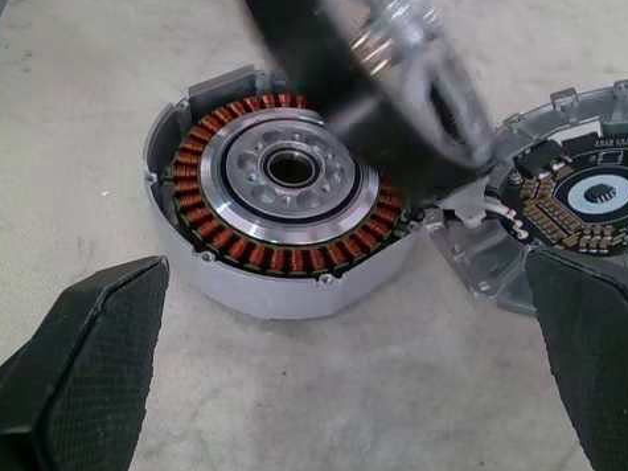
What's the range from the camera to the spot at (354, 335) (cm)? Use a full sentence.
From the viewpoint of this photo, the spot at (354, 335) is 17.0 centimeters away.
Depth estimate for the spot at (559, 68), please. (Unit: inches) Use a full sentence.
The distance from the camera to the spot at (559, 68) is 10.1 inches.
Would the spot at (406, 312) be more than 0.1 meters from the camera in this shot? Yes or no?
yes
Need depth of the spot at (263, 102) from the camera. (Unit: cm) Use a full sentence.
The z-distance from the camera to the spot at (263, 102) is 19.2 centimeters.
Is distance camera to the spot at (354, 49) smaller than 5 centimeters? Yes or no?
no
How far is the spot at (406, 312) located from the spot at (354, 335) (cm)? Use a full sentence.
A straight line from the spot at (406, 312) to the spot at (354, 335) would be 2.0 centimeters long.
